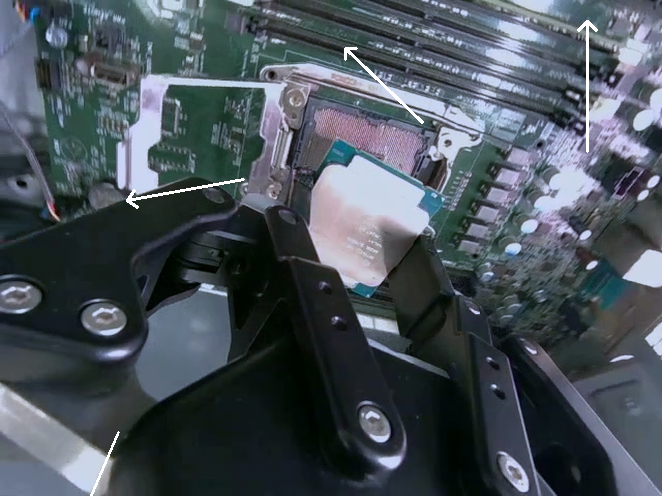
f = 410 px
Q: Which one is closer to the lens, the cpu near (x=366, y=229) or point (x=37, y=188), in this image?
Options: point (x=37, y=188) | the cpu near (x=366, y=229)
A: the cpu near (x=366, y=229)
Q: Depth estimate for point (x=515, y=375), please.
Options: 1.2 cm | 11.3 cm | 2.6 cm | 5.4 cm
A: 11.3 cm
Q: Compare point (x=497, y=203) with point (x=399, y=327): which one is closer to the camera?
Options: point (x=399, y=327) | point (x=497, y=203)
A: point (x=399, y=327)
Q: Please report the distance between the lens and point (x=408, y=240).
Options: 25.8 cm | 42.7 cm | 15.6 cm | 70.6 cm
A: 15.6 cm
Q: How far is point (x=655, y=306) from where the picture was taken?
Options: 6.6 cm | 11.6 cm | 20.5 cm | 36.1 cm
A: 20.5 cm
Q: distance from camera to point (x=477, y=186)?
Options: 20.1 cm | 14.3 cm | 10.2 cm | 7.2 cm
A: 20.1 cm
